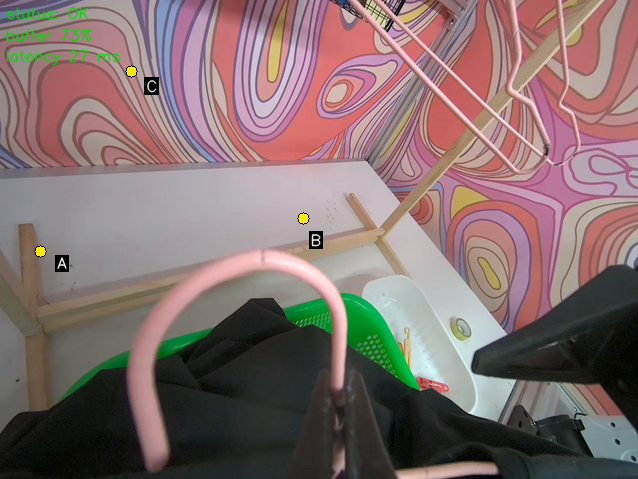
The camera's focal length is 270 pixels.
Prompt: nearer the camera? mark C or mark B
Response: mark C

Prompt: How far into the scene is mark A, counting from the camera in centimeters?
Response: 37.4

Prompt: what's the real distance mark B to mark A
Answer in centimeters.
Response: 41.7

